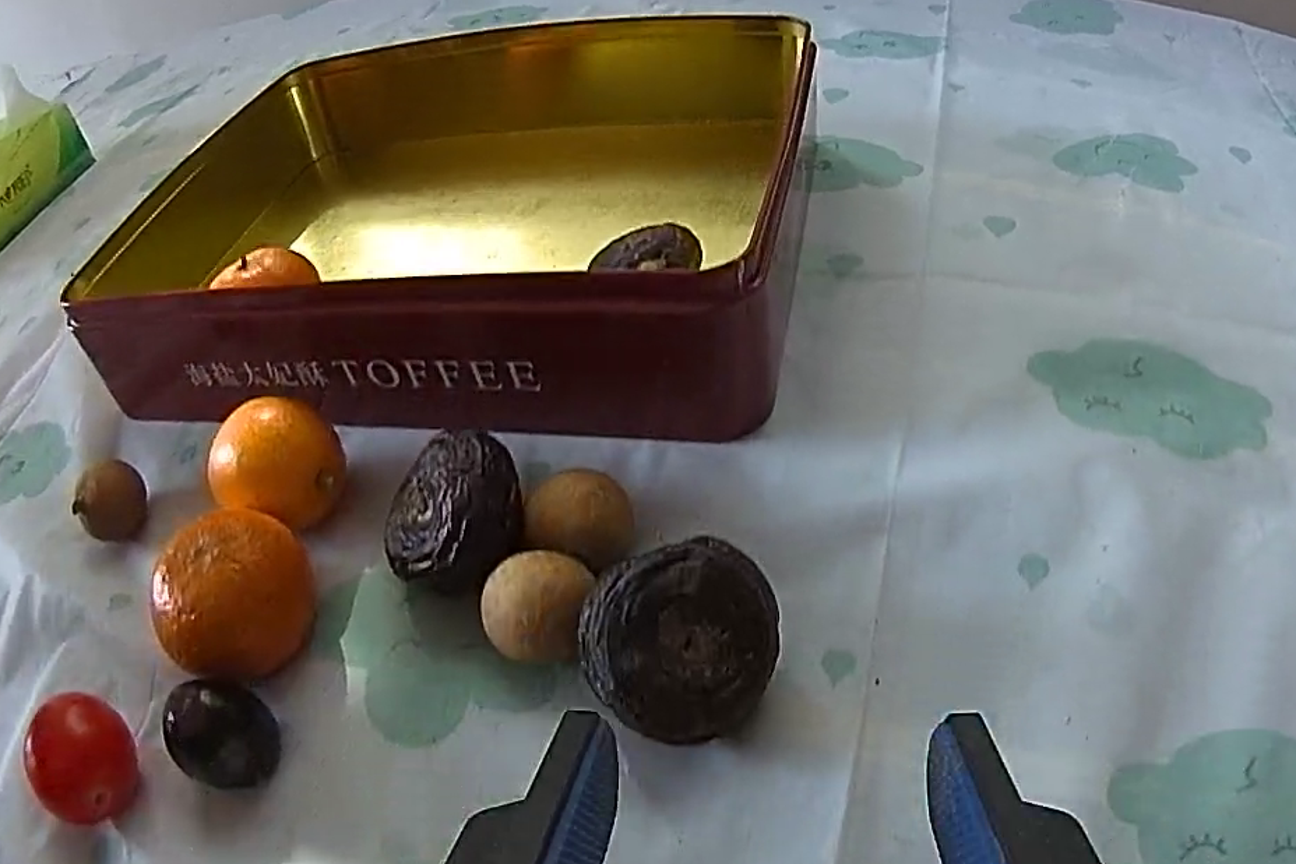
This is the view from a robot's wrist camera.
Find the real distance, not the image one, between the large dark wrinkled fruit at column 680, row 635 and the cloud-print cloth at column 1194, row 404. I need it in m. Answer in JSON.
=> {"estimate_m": 0.161}
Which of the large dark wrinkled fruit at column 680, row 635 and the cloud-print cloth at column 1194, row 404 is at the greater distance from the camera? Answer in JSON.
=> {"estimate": "cloud-print cloth"}
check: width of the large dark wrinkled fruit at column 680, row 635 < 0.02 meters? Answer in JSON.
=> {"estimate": false}
